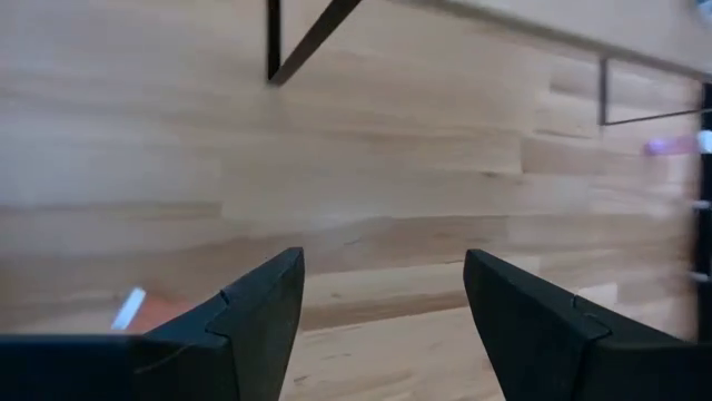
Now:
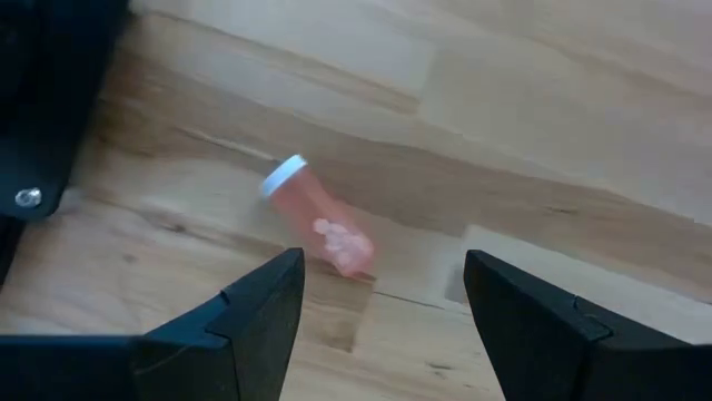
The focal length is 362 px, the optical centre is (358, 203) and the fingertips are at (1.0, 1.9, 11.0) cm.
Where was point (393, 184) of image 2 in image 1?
[221, 272]
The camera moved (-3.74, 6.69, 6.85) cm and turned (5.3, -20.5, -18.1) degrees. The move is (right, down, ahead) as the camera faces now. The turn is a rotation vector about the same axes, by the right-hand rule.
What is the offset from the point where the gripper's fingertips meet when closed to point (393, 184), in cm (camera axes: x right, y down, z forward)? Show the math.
Same point in image 1: (221, 272)
Lens distortion: small
Without the rotation = (221, 272) rotated by (-5.3, 20.5, 18.1) degrees = (335, 277)
Shift in y = 277 − 184 = 93 px
Pixels from centre = 277 − 203 = 74 px
Depth = (focal length × move down − pixels from centre × move ahead) / shift = (362 × 6.69 − 74 × 6.85) / 93 = (2421.78 − 506.9) / 93 = 1914.88 / 93 = 20.6 cm
Right of the camera = (x − centre x) × depth / focal length = (393 − 358) × 20.6 / 362 = 2.0 cm
Down from the camera = (y − centre y) × depth / focal length = (184 − 203) × 20.6 / 362 = -1.1 cm
Offset = (right, down, depth) − fingertips = (2.0, -1.1, 20.6) − (1.0, 1.9, 11.0) = (1.0, -3.0, 9.6) cm
Between the fingers? no
